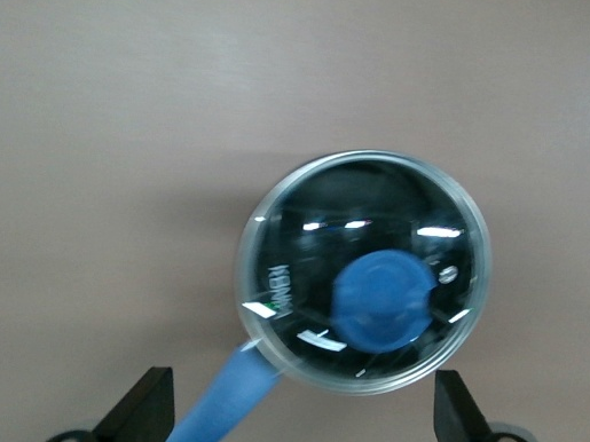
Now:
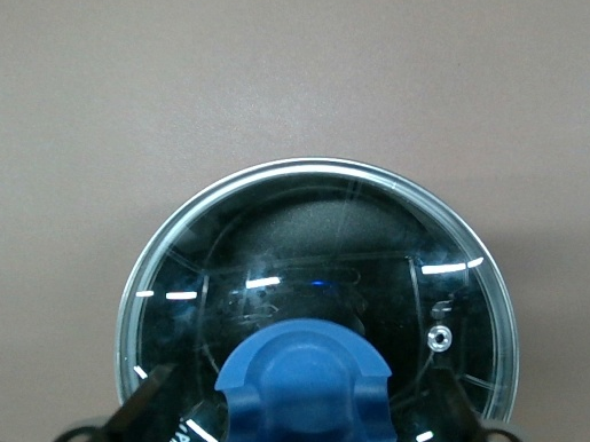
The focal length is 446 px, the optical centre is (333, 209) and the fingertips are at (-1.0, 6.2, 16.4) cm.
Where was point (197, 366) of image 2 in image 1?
[296, 270]
